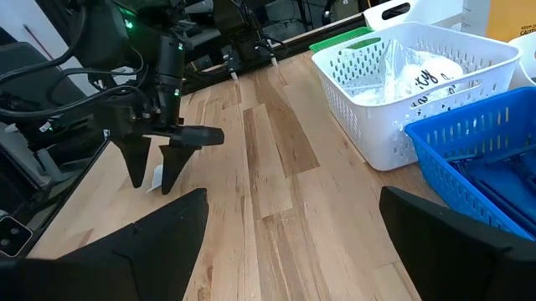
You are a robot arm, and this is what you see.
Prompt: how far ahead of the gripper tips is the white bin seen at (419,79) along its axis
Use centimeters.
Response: 16.4 cm.

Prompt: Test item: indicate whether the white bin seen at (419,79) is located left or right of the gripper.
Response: Right.

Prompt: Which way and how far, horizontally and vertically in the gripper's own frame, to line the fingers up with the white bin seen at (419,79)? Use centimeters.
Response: 12.6 cm right / 3.0 cm up.

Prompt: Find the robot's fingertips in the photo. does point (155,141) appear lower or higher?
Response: Higher.

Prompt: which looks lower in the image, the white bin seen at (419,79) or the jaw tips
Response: The jaw tips.

